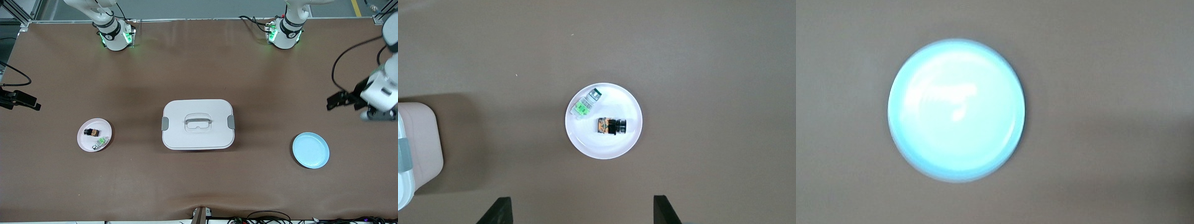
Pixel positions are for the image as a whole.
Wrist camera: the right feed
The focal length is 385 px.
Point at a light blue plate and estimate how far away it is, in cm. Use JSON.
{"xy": [955, 110], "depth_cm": 52.7}
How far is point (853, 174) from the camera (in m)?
0.550
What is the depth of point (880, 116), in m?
0.538
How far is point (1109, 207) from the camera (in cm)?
55.1
